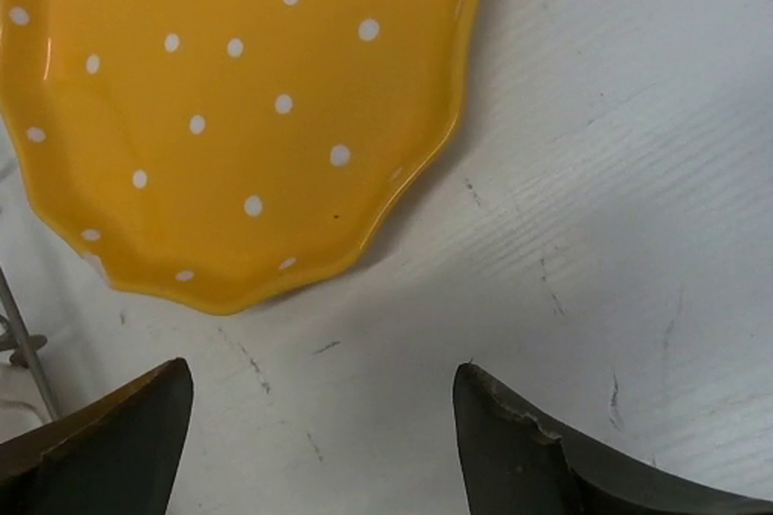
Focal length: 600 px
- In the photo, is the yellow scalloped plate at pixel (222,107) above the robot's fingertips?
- Yes.
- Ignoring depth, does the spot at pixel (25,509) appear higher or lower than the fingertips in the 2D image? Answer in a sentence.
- The spot at pixel (25,509) is lower in the 2D image.
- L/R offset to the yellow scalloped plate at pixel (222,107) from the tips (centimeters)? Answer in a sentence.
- I'd say 4cm to the left.
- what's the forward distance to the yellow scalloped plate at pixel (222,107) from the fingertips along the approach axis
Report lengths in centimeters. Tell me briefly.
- 11cm more.
